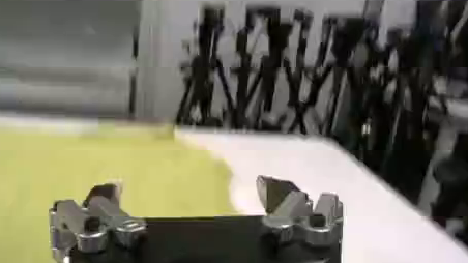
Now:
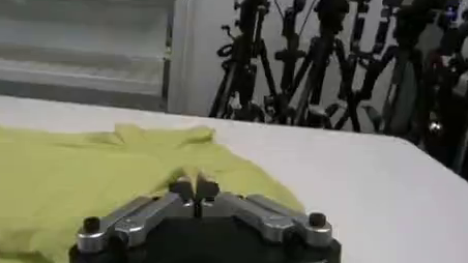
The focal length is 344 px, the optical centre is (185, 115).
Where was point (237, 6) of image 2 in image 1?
[195, 26]
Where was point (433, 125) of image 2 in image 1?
[364, 130]
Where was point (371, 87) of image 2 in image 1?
[315, 95]
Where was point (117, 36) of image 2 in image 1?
[84, 53]
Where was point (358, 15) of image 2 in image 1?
[302, 33]
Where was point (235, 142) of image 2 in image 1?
[192, 146]
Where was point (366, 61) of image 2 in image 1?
[310, 74]
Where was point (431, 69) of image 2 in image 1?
[361, 81]
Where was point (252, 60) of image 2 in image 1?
[210, 74]
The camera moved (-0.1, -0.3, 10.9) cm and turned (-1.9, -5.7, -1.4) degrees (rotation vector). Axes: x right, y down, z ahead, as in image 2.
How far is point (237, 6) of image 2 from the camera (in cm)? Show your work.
Same point in image 1: (195, 26)
Lens distortion: small
Corrected for the turn = (195, 26) rotated by (1.9, 5.7, 1.4) degrees = (232, 14)
Shift in y = 14 − 6 = 8 px, too small to triangulate
Estimated depth ≈ 117.4 cm
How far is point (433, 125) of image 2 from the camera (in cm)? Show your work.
Same point in image 1: (364, 130)
Lens distortion: small
Corrected for the turn = (364, 130) rotated by (1.9, 5.7, 1.4) degrees = (409, 124)
Shift in x = 409 − 433 = -24 px
Pixels from centre = 409 − 185 = 224 px
Depth = (focal length × move right − pixels from centre × move ahead) ÷ shift = (344 × (-0.1) − 224 × 10.9) ÷ (-24) = (-34.4 − 2441.6) ÷ (-24) = -2476 ÷ (-24) = 103.2 cm
